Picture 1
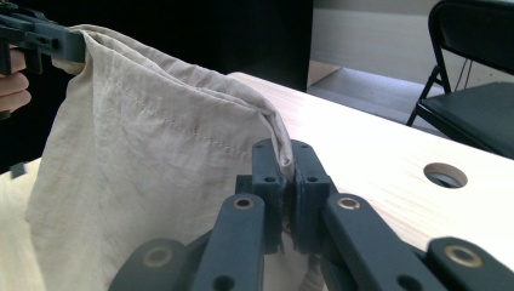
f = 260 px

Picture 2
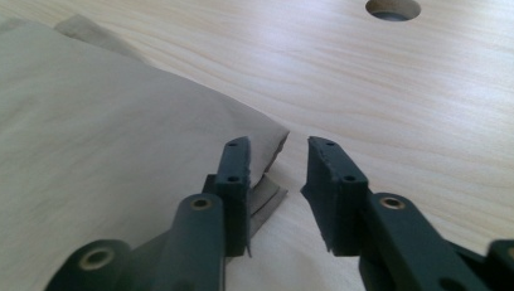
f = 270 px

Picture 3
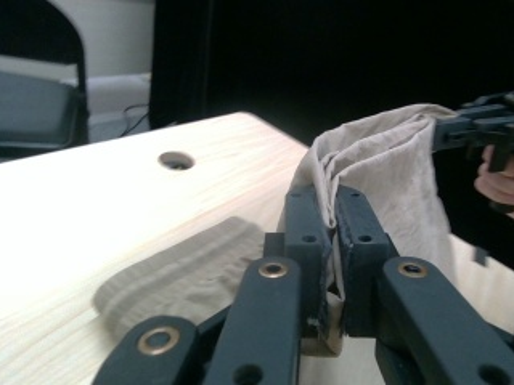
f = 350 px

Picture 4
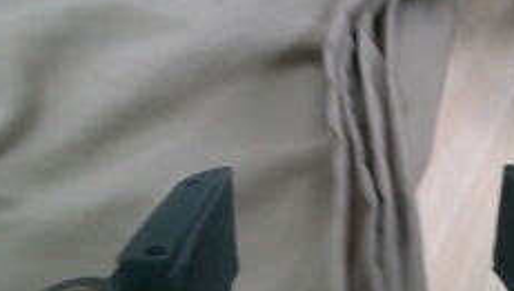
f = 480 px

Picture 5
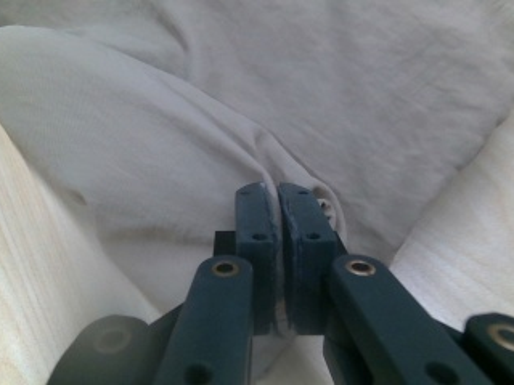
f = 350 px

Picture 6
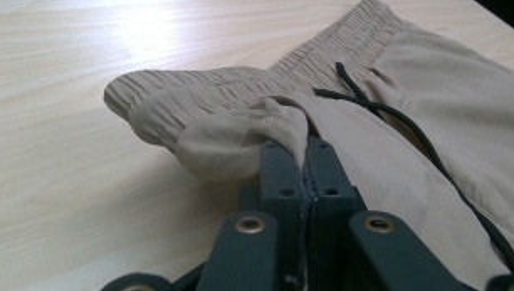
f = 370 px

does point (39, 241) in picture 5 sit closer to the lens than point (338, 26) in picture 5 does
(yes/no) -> yes
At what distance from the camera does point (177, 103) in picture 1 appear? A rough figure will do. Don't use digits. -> one hundred fifty-one millimetres
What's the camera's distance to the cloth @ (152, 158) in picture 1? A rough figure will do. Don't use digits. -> one hundred sixty-one millimetres
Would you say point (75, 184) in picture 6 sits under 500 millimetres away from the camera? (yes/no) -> yes
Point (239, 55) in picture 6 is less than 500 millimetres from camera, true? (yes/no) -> yes
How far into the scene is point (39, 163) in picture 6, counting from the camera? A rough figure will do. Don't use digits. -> one hundred ninety-seven millimetres
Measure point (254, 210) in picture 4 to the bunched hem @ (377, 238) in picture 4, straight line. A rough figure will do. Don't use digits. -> forty-eight millimetres
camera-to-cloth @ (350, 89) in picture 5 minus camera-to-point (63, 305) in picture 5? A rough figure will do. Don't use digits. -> twenty-seven millimetres
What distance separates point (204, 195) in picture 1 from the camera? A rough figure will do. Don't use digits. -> one hundred forty millimetres
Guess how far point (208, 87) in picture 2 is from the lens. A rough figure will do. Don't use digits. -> two hundred eighteen millimetres
